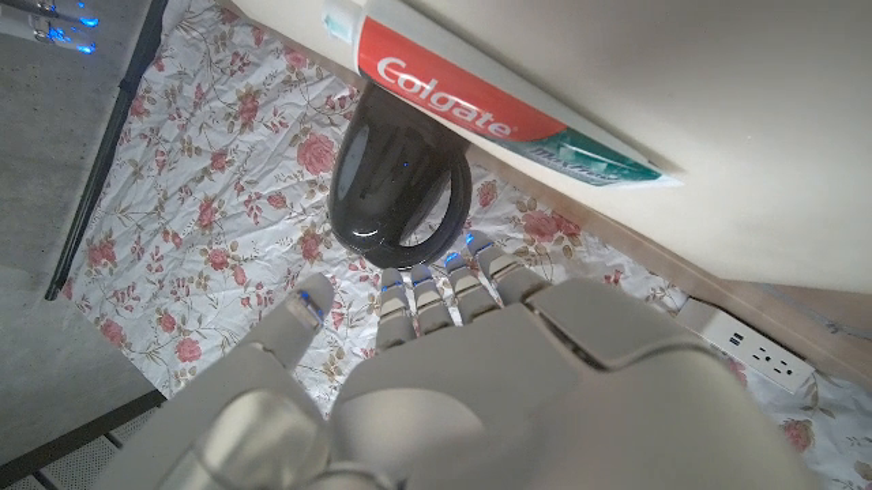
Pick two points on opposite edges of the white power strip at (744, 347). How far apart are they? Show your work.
True size ≈ 5.0 cm
Edges: (737, 360), (755, 330)
Apparent size = sqrt((755 - 737)^2 + (360 - 330)^2) = 35 px
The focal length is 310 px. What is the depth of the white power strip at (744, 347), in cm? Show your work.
Depth = focal length * true size / apparent size = 310 * 5.0 / 35 = 44.3 cm
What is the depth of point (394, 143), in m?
0.37
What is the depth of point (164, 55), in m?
0.74
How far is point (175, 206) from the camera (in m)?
0.75
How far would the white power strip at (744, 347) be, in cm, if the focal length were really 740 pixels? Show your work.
Depth = focal length * true size / apparent size = 740 * 5.0 / 35 = 105.7 cm
